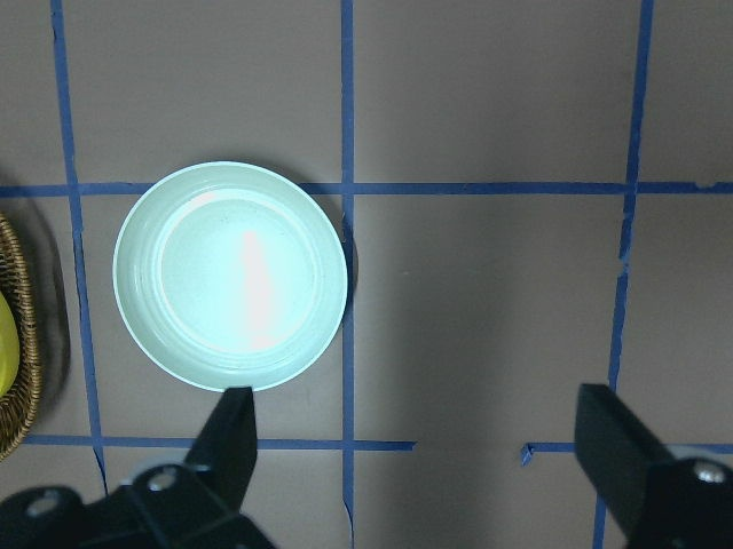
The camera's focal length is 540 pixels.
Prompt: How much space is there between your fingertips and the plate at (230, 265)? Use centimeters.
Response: 34.0 cm.

